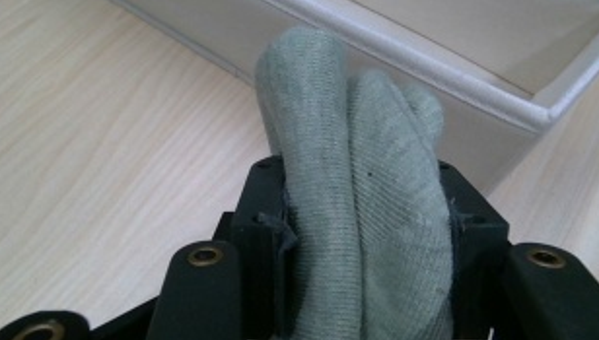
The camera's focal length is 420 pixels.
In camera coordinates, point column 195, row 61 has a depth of 0.313 m.
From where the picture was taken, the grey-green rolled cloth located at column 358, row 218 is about 0.084 m away.
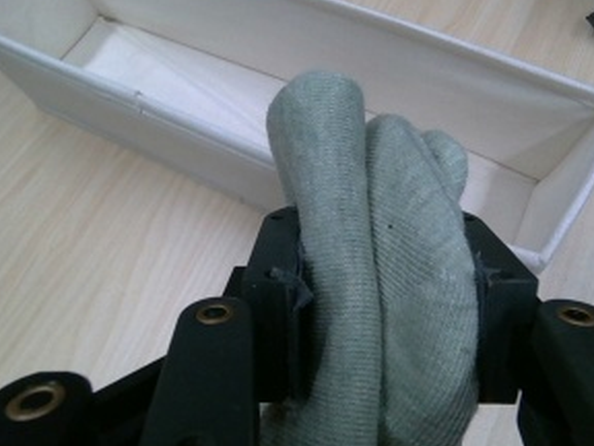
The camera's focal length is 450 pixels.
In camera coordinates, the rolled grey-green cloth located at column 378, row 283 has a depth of 0.084 m.
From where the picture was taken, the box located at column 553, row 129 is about 0.236 m away.
